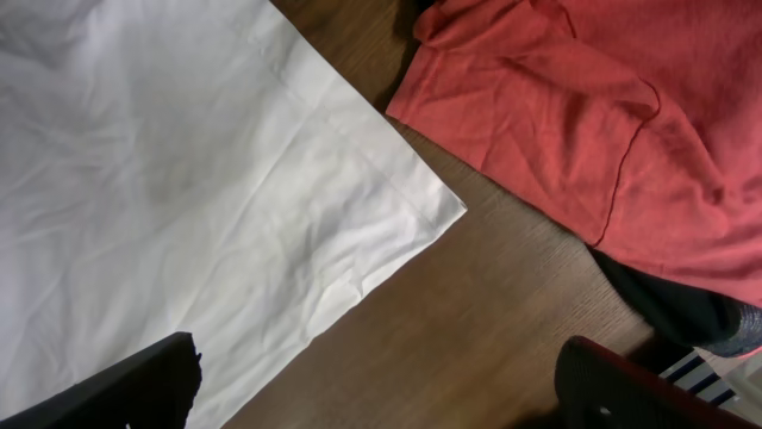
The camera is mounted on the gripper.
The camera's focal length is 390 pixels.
Depth aside, aligning with the red garment at pixel column 588, row 95 needs a move of 0.114 m to the right and 0.042 m up.
With respect to the gripper tips, the lateral displacement of the fabric at pixel column 220, row 197 is 0.103 m to the left.
